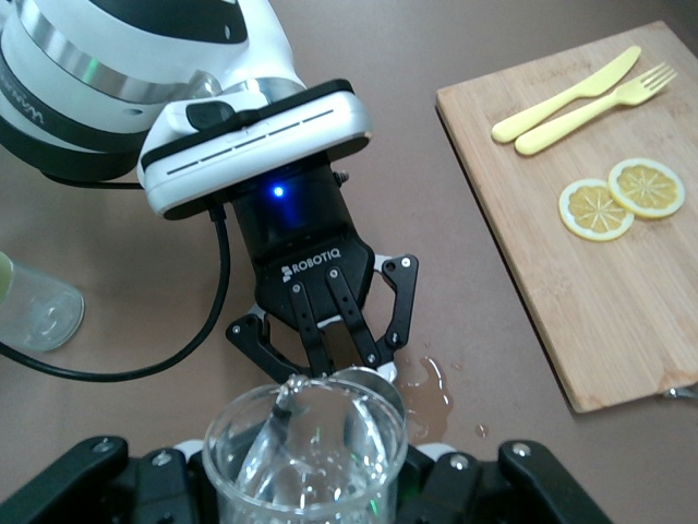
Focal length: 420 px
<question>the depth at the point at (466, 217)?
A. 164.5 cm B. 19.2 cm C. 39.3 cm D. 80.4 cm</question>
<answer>C</answer>
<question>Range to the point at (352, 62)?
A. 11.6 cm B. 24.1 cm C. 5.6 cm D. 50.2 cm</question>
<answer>D</answer>
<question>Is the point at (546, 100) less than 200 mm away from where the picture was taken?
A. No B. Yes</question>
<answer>A</answer>
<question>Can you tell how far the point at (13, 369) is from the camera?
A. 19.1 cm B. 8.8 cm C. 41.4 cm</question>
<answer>C</answer>
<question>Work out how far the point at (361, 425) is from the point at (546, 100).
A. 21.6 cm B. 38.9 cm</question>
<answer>B</answer>
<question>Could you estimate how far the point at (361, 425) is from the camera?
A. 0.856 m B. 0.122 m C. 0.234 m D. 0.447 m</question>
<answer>B</answer>
